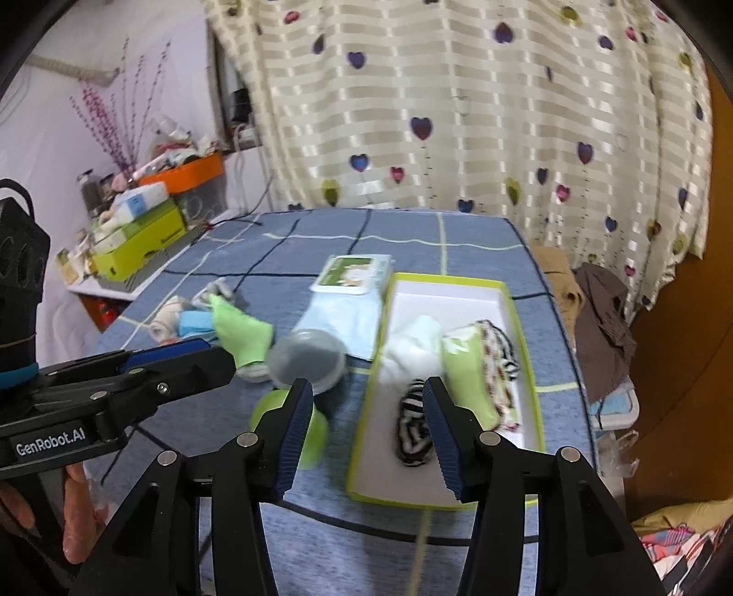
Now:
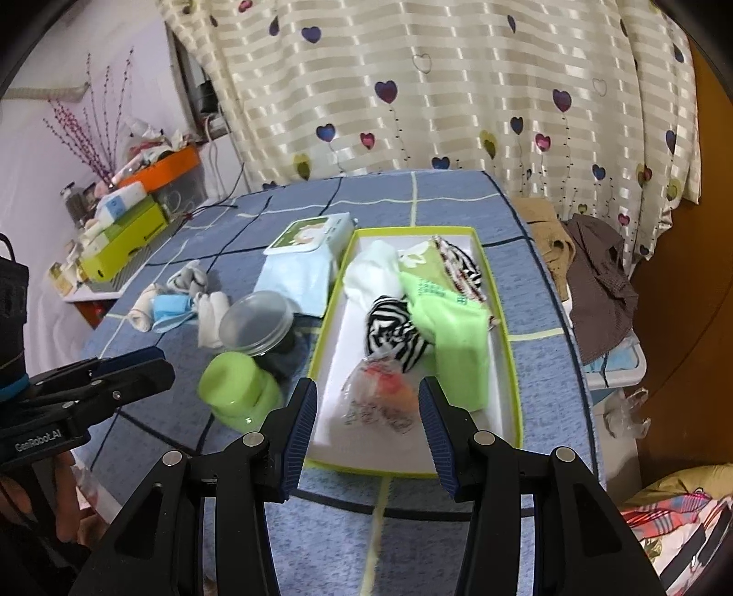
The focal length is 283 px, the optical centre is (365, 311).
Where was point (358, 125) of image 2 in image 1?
[390, 159]
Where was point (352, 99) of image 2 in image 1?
[388, 131]
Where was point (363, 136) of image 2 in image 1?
[393, 170]
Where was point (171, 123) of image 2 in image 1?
[200, 126]
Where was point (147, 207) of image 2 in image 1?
[168, 210]
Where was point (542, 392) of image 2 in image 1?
[557, 438]
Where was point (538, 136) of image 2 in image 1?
[559, 187]
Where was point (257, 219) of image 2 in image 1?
[285, 242]
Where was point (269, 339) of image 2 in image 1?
[322, 378]
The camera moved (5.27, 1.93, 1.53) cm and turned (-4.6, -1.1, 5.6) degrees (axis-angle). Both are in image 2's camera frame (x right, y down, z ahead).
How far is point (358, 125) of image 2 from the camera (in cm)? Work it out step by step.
Same point in image 1: (390, 159)
Lens distortion: too large to triangulate
Depth ≈ 58.6 cm
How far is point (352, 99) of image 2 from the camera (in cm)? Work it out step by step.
Same point in image 1: (388, 131)
Lens distortion: too large to triangulate
Depth ≈ 54.1 cm
